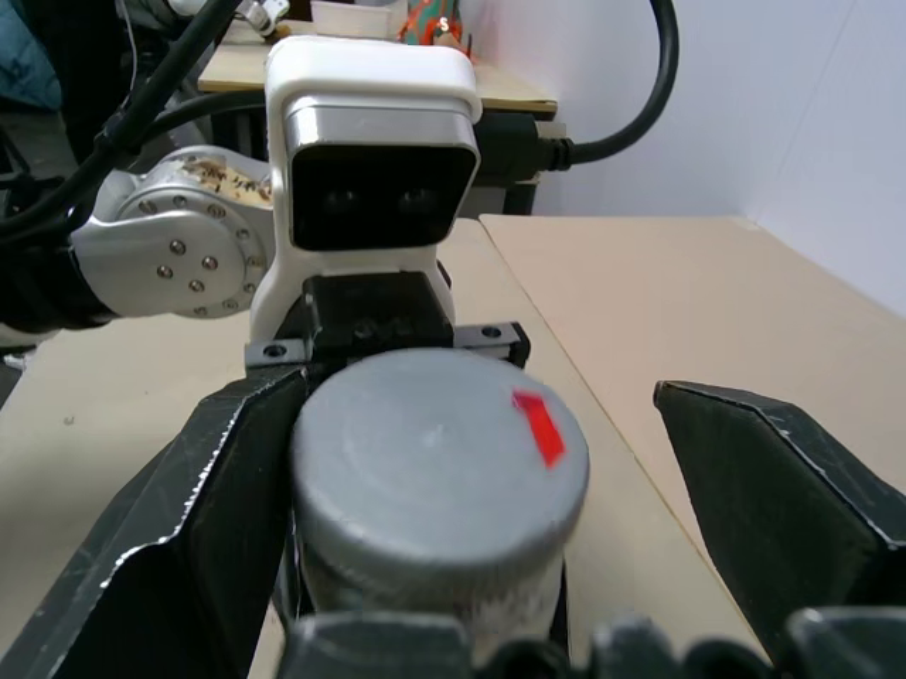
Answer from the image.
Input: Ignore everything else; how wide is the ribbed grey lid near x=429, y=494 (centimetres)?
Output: Around 4 cm
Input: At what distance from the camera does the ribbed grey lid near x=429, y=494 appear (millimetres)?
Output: Around 78 mm
